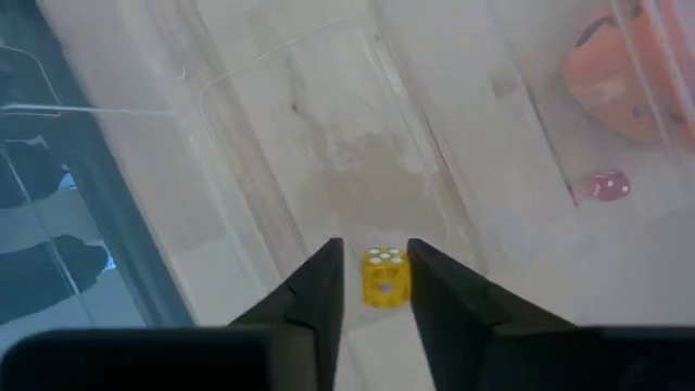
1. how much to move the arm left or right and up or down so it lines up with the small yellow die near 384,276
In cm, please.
0.1 cm to the right; 0.6 cm down
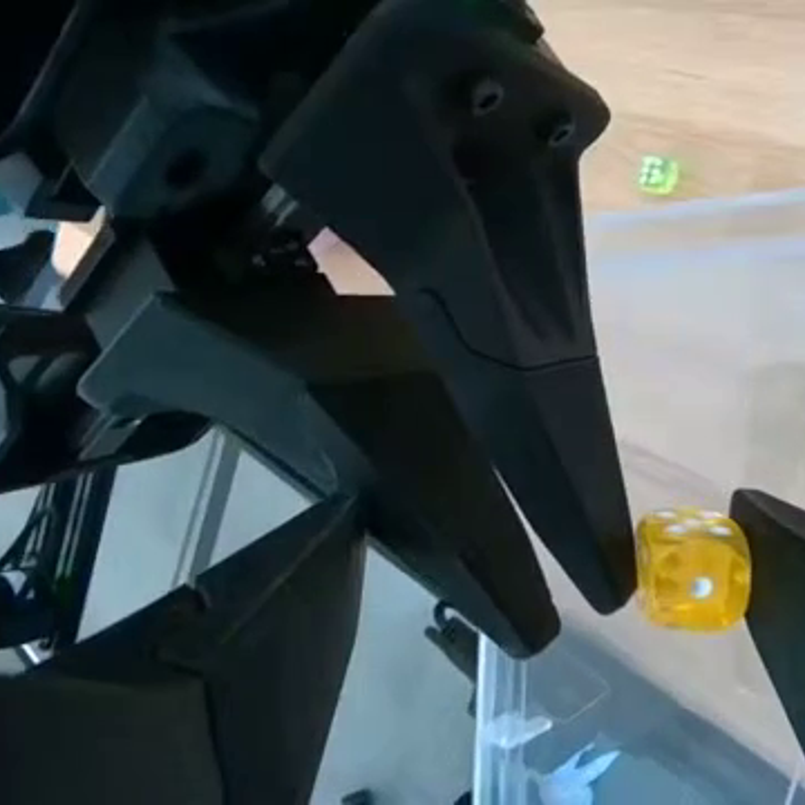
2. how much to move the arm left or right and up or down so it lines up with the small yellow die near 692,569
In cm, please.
1.8 cm to the right; 0.2 cm down
